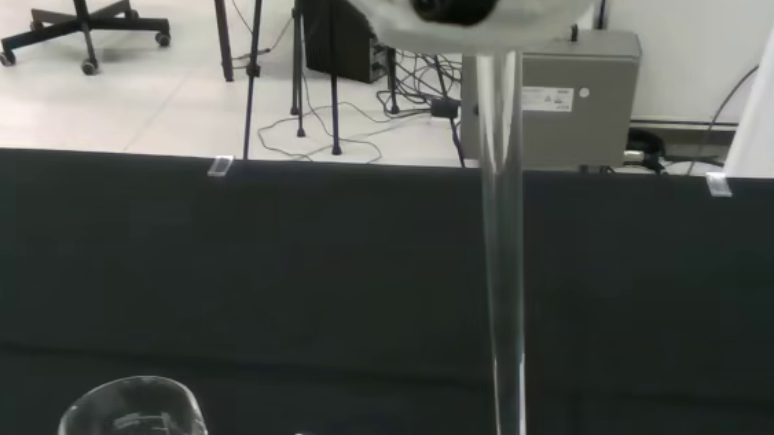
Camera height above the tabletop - 38.5 cm
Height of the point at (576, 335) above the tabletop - 0.0 cm
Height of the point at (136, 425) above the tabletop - 6.6 cm
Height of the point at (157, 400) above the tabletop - 8.1 cm
